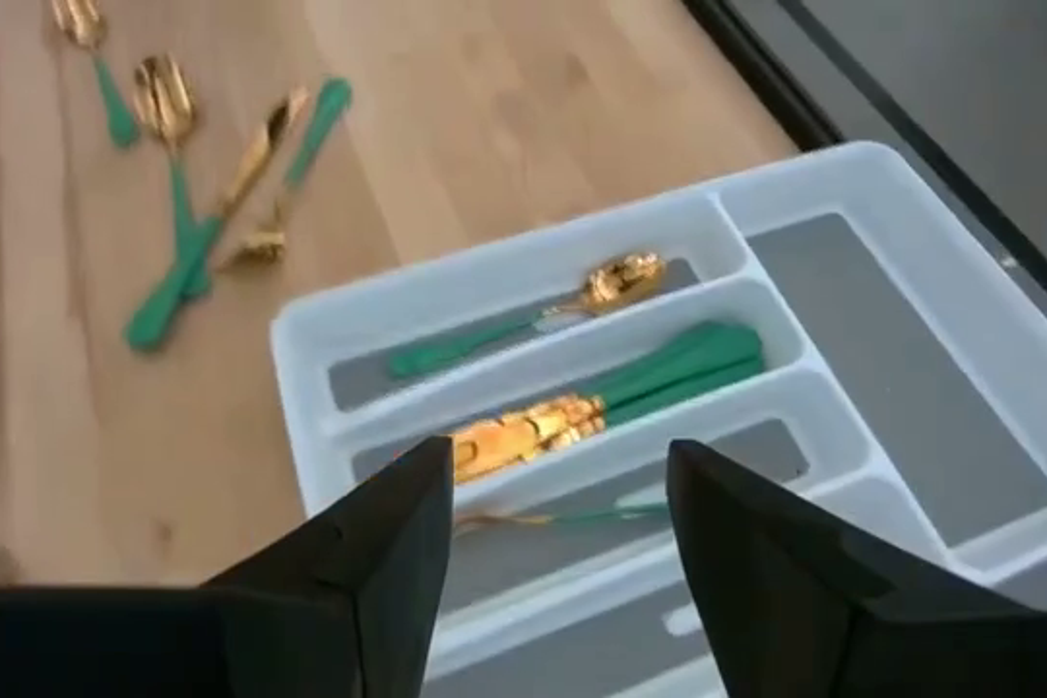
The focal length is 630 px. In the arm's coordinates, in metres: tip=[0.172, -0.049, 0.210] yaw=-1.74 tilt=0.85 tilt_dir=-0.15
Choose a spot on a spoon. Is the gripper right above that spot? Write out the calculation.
Spoon: pixel (619, 282)
Where the gripper would land: (536, 601)
Error right in the picture ≈ 0.051 m
Error up in the picture ≈ 0.175 m
Picture right, in the arm's axes = (cos(yaw), sin(yaw)) = (cos(-1.74), sin(-1.74)) = (-0.168, -0.986)
Picture up, in the arm's axes = (-sin(yaw), cos(yaw)) = (0.986, -0.168)
Move = error right × picture right + error up × picture up = 0.051 × (-0.168, -0.986) + 0.175 × (0.986, -0.168) = (0.164, -0.080) m
Target = tip + move = (0.172, -0.049) + (0.164, -0.080) = (0.336, -0.129) m
Distance to move = √(0.164² + (-0.080)²) = 0.182 m
Lined up (within 0.02 m)? 0.182 ≥ 0.02, so no
